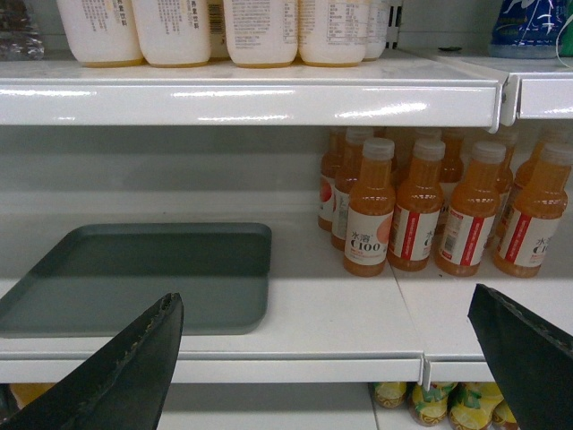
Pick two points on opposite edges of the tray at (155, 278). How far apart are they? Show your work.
Real size ≈ 34.2 cm
Opposite edges: (20, 281), (267, 277)
Apparent size = √((267 − 20)² + (281 − 277)²) = 247 px
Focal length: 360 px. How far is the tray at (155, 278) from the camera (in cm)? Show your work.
Depth = focal length × real size ÷ apparent size = 360 × 34.2 ÷ 247 = 49.8 cm
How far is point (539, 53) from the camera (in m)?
0.40
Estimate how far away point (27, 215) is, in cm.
69.2
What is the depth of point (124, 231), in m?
0.63
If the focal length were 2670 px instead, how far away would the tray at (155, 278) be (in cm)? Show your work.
Depth = focal length × real size ÷ apparent size = 2670 × 34.2 ÷ 247 = 369.7 cm
